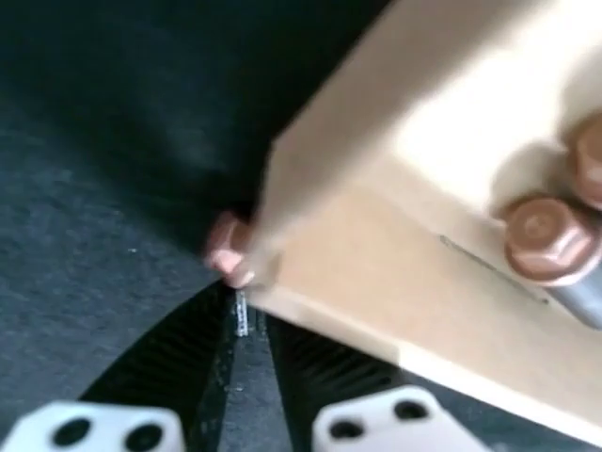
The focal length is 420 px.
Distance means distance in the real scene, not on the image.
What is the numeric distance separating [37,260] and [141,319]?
36 millimetres

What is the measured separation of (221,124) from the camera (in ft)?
0.321

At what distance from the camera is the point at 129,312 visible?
5.45 inches

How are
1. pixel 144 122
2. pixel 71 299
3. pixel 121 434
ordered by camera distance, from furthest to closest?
pixel 71 299, pixel 144 122, pixel 121 434

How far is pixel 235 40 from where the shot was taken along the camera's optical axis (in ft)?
0.285

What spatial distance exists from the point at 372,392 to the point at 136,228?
2.96 inches

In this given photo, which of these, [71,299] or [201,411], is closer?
[201,411]

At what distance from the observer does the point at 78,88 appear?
9.4 cm

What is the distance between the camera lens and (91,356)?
6.05 inches

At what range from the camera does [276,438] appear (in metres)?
0.190

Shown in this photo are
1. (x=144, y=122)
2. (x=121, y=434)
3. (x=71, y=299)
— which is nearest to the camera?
(x=121, y=434)

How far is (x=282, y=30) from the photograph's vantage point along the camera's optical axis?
0.086 m

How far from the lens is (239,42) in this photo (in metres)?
0.087

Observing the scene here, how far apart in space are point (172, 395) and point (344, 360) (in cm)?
3.6

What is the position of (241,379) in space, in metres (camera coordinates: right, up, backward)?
(-0.023, -0.059, -0.162)

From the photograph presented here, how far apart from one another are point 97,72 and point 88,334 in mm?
94

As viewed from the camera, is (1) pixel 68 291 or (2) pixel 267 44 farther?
(1) pixel 68 291

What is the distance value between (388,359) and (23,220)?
0.339 feet

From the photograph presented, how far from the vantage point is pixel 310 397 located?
83mm

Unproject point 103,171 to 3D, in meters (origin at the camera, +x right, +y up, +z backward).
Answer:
(-0.050, 0.013, -0.106)

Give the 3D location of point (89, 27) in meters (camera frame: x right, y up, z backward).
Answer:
(-0.043, 0.040, -0.086)
